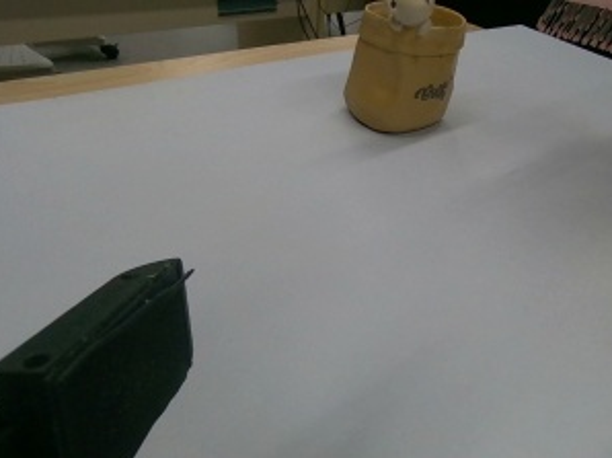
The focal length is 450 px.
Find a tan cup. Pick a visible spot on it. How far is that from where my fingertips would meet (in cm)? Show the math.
Where the fingertips would meet: pixel (395, 276), depth ≈ 11.4 cm
Tan cup: pixel (403, 62), depth ≈ 30.5 cm
Forward = object depth − fingertip depth = 30.5 − 11.4 = 19.1 cm
Right of the fingertips ≈ 2.2 cm
Down from the fingertips ≈ -13.4 cm
Distance = √(forward² + right² + down²) = √(19.1² + 2.2² + (-13.4)²) = 23.4 cm
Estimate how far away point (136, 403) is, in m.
0.07
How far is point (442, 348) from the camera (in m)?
0.20
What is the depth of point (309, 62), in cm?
43.9
